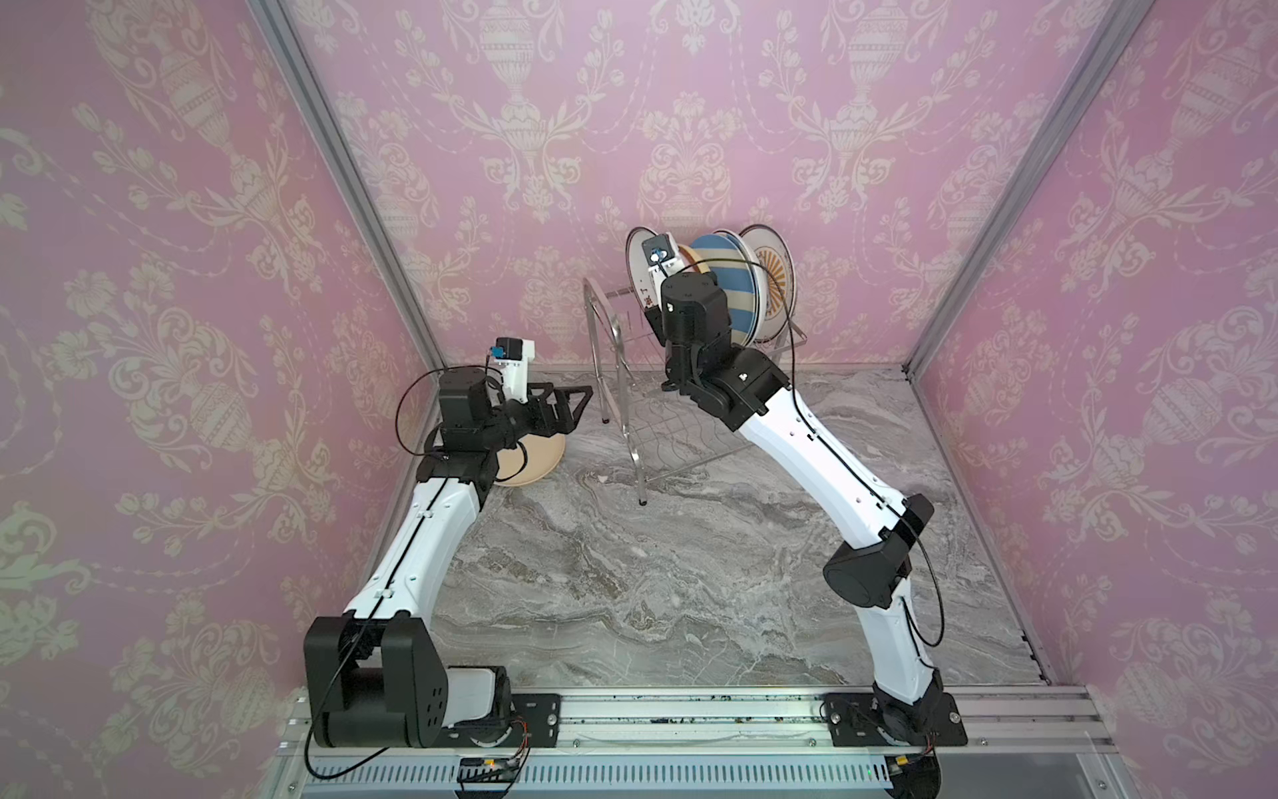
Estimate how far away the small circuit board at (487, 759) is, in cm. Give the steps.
Edges: (460, 759), (514, 759)
Physical size: about 7.9 cm
Apparent size = 514 - 460 = 54 px
Focal length: about 490 px
Depth = focal length * physical size / apparent size = 490 * 7.9 / 54 = 71.7 cm
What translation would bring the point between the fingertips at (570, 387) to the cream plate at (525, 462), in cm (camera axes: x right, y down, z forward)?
-5.6, 11.4, -6.6
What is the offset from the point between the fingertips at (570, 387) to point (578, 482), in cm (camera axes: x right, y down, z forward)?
-2.0, 18.5, 23.4
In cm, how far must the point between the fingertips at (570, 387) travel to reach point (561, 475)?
29.9
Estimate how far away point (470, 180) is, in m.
0.916
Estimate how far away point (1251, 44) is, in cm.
57.6
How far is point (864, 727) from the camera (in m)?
0.745
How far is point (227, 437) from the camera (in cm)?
65.8
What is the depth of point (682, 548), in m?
0.938
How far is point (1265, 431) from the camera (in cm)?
55.8
